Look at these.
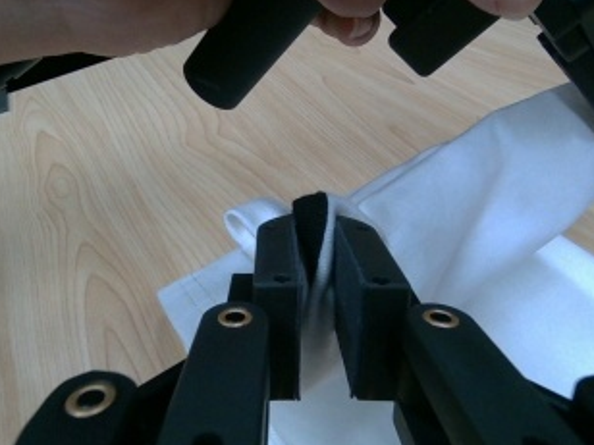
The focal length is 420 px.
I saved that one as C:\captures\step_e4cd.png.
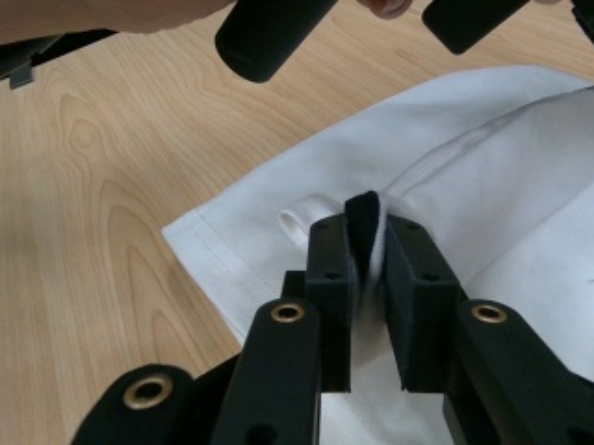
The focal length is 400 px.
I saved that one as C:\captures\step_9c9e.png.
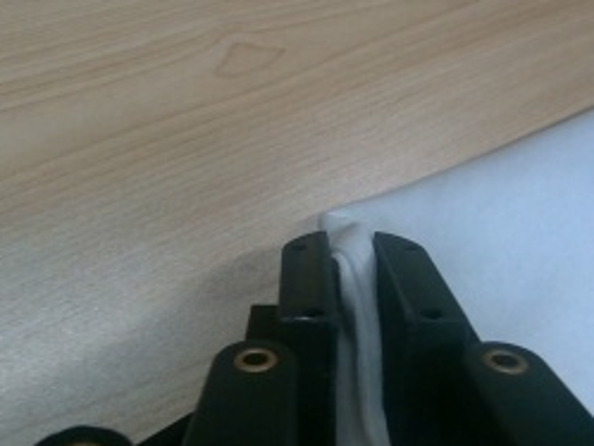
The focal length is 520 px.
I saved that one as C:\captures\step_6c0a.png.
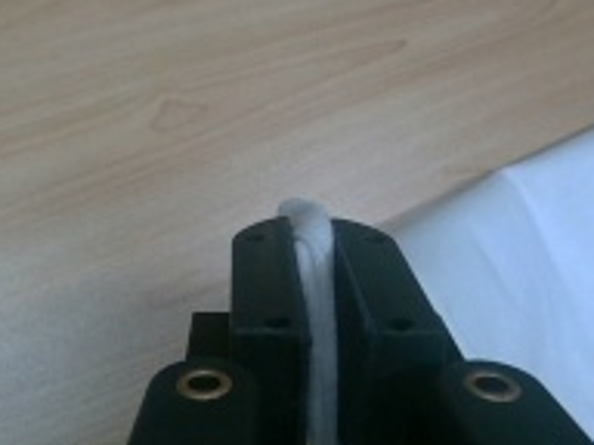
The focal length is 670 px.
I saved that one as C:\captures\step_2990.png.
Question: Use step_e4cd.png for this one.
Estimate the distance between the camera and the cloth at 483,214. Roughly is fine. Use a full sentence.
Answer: The distance from the camera to the cloth at 483,214 is 15 centimetres.

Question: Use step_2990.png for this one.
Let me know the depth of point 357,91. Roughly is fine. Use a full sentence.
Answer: From the look of it, point 357,91 is 25 centimetres from the camera.

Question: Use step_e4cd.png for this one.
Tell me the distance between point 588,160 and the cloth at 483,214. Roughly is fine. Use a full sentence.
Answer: From point 588,160 to the cloth at 483,214 it is 4 centimetres.

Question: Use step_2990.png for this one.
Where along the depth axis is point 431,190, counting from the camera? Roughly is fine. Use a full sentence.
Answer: Along the camera's viewing axis, point 431,190 is 24 centimetres out.

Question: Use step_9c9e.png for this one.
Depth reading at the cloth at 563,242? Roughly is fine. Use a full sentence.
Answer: The scene depth at the cloth at 563,242 is 16 centimetres.

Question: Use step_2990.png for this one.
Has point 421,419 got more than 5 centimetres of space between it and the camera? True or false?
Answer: true

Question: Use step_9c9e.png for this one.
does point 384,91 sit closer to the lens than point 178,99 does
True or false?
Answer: true

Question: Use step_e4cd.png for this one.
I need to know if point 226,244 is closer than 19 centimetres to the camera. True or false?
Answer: false

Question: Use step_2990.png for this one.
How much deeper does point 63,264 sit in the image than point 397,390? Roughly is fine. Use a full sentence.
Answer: The depth offset of point 63,264 relative to point 397,390 is 11 centimetres.

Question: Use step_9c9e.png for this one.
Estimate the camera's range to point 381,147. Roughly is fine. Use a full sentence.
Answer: The distance from the camera to point 381,147 is 22 centimetres.

